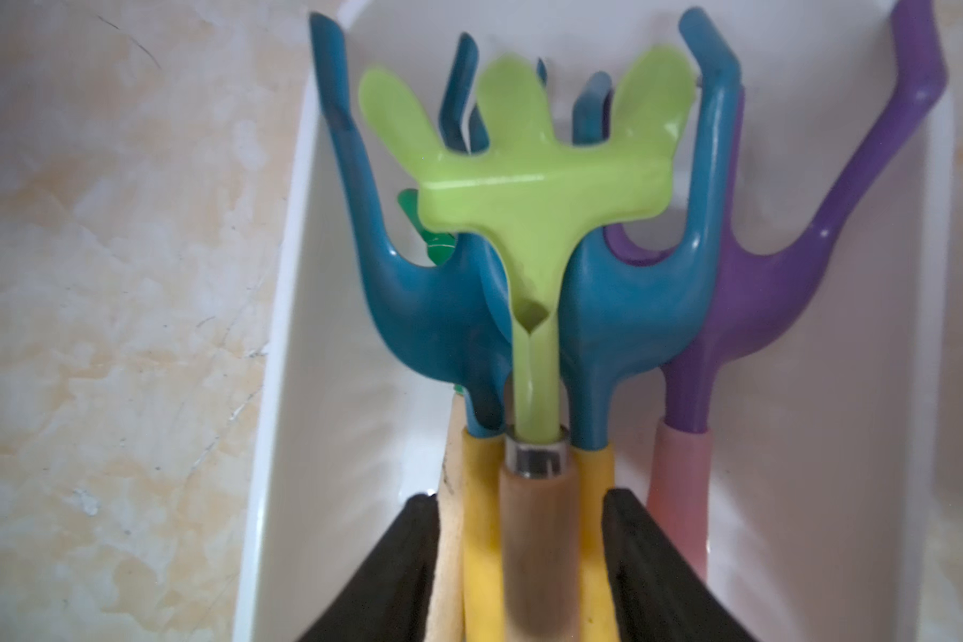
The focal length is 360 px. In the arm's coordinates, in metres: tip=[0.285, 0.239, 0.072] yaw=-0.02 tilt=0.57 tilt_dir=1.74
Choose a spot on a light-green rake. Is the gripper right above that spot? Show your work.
Light-green rake: pixel (533, 188)
Spot straight below the gripper: (519, 520)
Offset right in the image ≈ 0.004 m
Offset up in the image ≈ 0.079 m
Image right, in the arm's axes = (cos(yaw), sin(yaw)) = (cos(-0.02), sin(-0.02)) = (1.000, -0.020)
Image up, in the arm's axes = (-sin(yaw), cos(yaw)) = (0.020, 1.000)
Move = offset right * image right + offset up * image up = 0.004 * (1.000, -0.020) + 0.079 * (0.020, 1.000) = (0.006, 0.079) m
Target = tip + move = (0.285, 0.239) + (0.006, 0.079) = (0.291, 0.318) m
Distance to move = sqrt(0.006^2 + 0.079^2) = 0.079 m
Lined up (within 0.02 m)? 0.079 >= 0.02, so no
